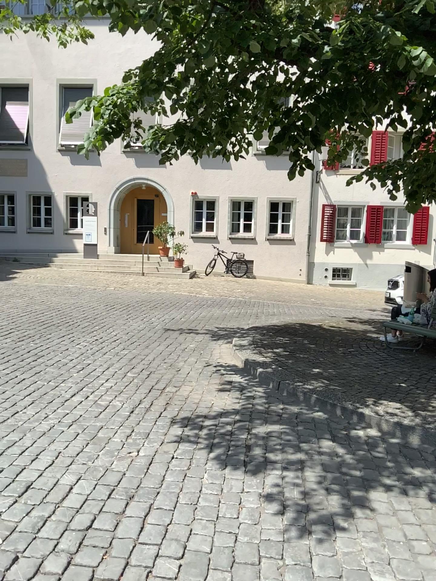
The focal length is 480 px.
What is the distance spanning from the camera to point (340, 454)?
3.37 meters

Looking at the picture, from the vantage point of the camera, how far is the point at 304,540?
2.41m

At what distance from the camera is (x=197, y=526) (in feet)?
8.13

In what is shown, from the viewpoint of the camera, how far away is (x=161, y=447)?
11.1ft

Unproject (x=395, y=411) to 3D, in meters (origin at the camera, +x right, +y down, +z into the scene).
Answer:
(1.49, 1.04, 4.11)

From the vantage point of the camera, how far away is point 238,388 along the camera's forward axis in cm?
469

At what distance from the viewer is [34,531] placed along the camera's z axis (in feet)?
7.82

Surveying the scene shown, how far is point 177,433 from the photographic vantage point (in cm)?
363

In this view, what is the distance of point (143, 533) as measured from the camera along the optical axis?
2.40 m

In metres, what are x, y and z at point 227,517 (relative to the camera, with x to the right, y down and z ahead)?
(0.04, 1.21, 2.57)

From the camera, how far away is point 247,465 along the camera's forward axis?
3164mm

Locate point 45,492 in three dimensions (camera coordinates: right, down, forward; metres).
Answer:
(-0.97, 1.14, 2.72)

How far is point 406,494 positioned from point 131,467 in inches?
66.2

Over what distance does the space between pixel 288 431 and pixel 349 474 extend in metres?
0.72
